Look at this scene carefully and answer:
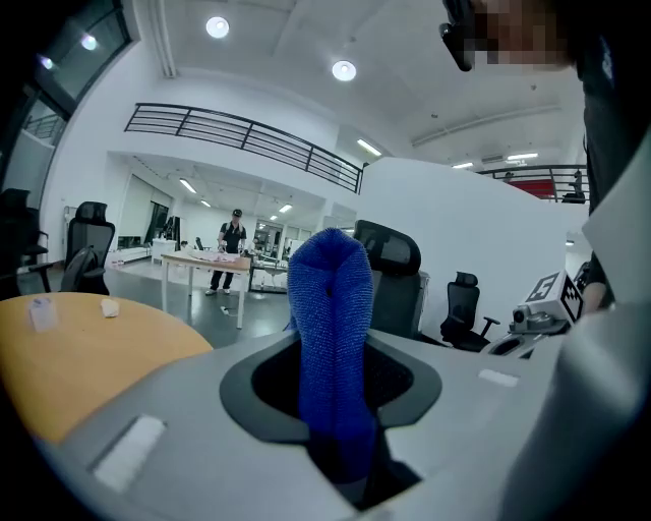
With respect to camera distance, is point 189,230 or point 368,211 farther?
point 189,230

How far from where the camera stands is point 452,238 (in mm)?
1867

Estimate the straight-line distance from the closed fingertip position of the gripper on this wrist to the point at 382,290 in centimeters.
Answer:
52.0

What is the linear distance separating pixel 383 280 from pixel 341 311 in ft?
1.776

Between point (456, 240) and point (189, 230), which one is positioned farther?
point (189, 230)

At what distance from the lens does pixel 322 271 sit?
0.102 meters

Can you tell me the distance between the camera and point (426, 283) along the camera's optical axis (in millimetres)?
1791

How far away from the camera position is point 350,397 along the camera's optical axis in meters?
0.078

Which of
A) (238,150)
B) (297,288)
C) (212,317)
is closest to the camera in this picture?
(297,288)

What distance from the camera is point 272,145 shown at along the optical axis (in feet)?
9.435

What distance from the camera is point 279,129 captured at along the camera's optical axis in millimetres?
2810

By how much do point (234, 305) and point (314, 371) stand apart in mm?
2670

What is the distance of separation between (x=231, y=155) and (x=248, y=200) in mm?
2150

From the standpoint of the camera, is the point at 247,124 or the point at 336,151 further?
the point at 336,151

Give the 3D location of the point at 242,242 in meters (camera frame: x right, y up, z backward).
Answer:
(-1.527, 0.233, -2.546)

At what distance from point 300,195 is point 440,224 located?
3.061 metres

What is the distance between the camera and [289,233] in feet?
20.475

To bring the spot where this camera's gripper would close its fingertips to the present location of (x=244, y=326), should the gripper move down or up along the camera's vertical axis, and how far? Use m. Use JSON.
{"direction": "down", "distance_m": 0.841}

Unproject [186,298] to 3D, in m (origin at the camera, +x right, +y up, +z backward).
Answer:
(-2.214, -0.676, -1.865)

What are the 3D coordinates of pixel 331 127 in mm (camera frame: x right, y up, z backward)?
(91, 3580, -3565)

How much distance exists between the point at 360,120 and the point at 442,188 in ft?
11.383

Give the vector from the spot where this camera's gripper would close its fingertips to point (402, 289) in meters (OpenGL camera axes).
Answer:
(0.303, -0.088, -0.489)

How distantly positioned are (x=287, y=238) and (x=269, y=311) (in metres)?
4.313

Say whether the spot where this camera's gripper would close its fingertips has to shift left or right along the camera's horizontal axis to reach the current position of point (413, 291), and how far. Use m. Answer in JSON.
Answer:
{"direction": "right", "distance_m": 0.364}

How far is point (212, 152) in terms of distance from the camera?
2.263 metres

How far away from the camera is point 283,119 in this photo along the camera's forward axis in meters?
2.898

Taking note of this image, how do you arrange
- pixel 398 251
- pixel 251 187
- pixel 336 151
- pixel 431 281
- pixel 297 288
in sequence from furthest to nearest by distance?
pixel 336 151, pixel 251 187, pixel 431 281, pixel 398 251, pixel 297 288
